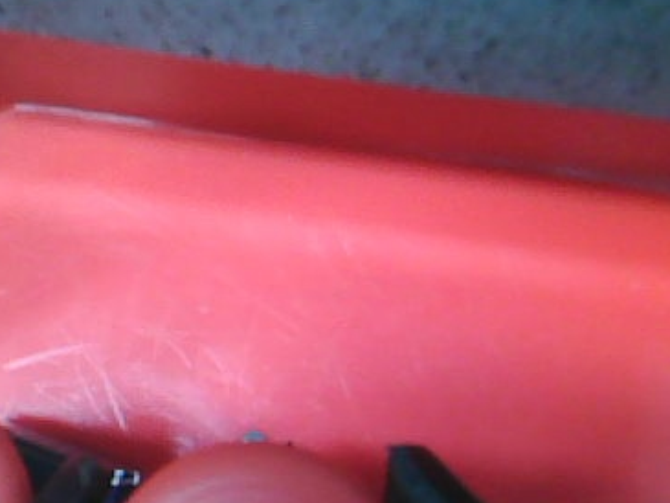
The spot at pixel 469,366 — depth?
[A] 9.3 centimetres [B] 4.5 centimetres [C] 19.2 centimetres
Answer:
[C] 19.2 centimetres
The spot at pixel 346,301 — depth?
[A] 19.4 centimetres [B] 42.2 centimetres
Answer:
[A] 19.4 centimetres
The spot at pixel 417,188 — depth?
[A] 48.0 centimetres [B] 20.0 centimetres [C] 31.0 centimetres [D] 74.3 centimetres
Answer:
[B] 20.0 centimetres
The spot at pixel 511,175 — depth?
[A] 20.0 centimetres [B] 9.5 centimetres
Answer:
[A] 20.0 centimetres
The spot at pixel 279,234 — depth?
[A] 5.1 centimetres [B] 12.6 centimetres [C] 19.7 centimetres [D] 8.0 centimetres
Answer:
[C] 19.7 centimetres
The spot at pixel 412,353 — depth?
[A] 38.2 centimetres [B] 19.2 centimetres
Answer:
[B] 19.2 centimetres
